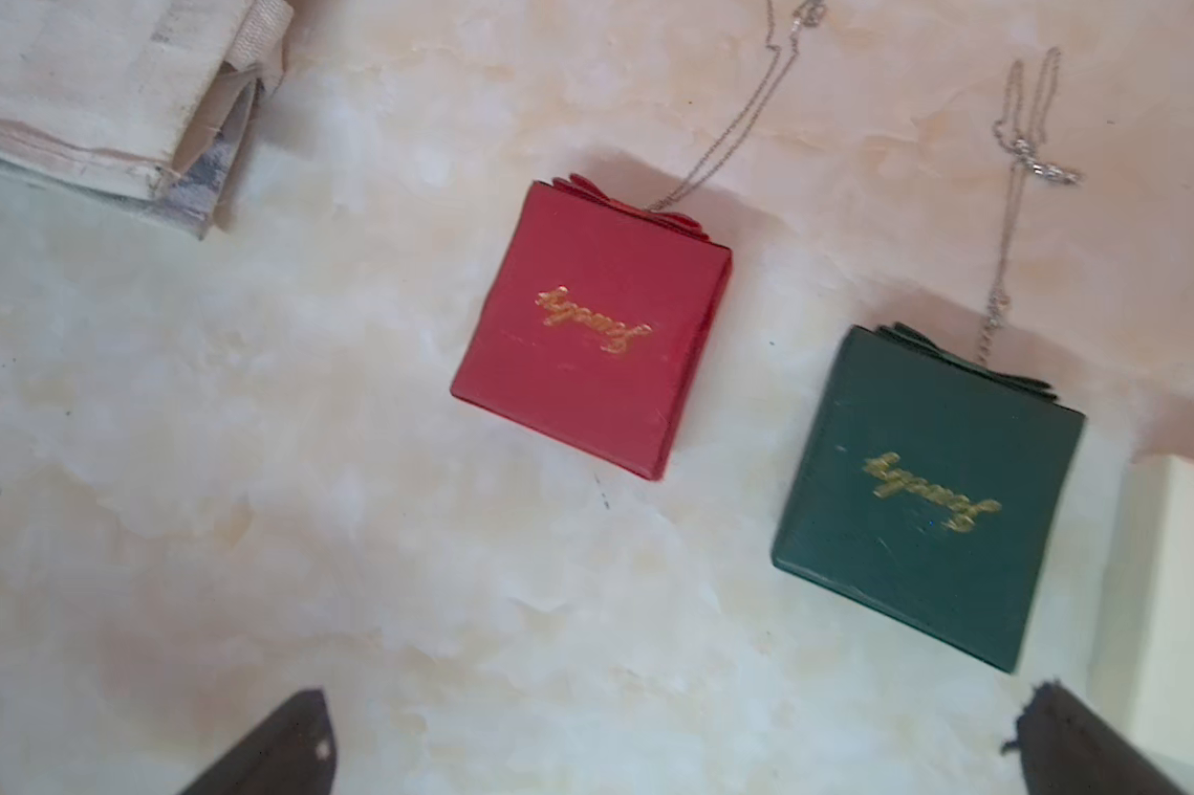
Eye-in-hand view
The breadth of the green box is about 8.4 centimetres.
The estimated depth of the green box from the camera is 24.4 centimetres.
